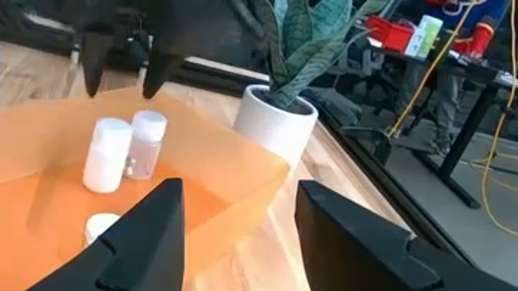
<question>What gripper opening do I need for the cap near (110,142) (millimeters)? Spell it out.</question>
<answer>Thirty-three millimetres.</answer>
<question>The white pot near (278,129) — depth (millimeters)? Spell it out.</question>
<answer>Five hundred forty-two millimetres.</answer>
